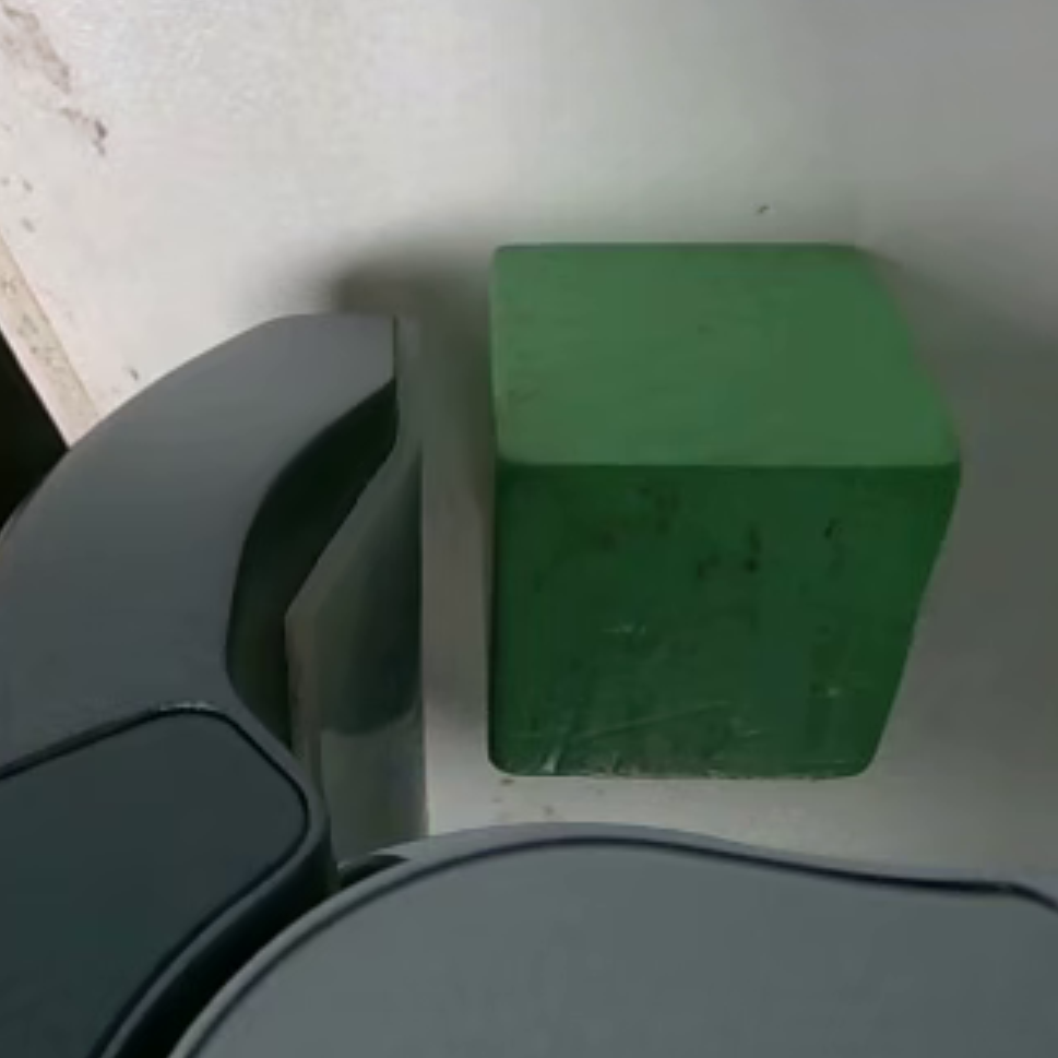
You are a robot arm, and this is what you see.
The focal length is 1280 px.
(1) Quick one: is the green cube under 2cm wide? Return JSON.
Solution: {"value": false}
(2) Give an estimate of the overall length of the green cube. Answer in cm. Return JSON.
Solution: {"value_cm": 5.2}
